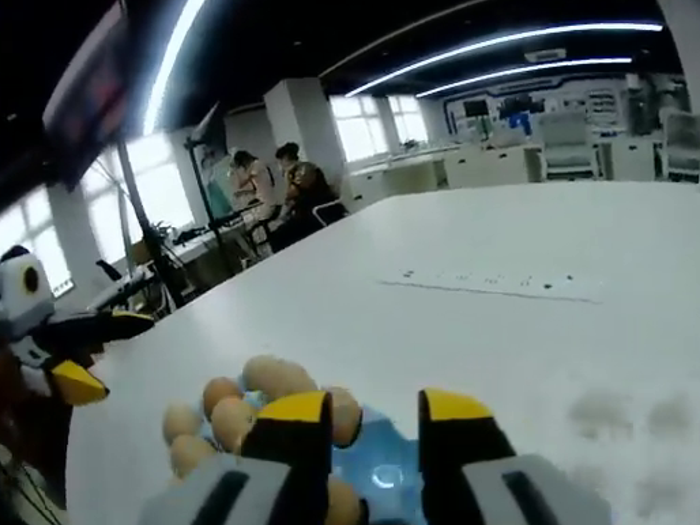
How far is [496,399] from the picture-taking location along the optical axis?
16.9 cm

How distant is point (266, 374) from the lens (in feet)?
0.667

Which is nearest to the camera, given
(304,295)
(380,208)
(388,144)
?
(304,295)

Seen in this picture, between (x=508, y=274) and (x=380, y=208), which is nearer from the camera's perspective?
(x=508, y=274)

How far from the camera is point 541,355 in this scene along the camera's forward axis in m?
0.186

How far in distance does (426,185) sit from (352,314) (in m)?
3.352

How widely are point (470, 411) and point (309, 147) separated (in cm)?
431.4

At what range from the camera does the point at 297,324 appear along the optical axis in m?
0.373

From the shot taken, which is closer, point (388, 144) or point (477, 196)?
point (477, 196)

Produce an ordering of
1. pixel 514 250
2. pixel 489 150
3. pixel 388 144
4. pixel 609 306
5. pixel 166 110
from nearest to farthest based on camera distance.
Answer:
pixel 609 306, pixel 514 250, pixel 489 150, pixel 166 110, pixel 388 144

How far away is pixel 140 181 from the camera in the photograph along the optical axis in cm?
322.0

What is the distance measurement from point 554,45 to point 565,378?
623.9 cm

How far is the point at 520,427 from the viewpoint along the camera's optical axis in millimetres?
138

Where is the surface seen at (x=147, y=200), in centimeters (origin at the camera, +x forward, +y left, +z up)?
(332.1, 295.4, 87.2)

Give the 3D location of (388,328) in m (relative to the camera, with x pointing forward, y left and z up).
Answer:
(0.302, -0.041, -0.072)

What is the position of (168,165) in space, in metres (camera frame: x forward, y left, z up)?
(3.513, 2.782, 1.440)

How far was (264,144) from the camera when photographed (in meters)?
4.494

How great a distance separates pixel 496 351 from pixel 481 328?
38 millimetres

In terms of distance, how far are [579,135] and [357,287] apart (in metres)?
2.199

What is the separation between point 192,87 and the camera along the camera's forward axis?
2848 mm

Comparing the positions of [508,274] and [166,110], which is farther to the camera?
[166,110]

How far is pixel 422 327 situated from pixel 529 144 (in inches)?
92.92

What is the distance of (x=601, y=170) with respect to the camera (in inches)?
61.25
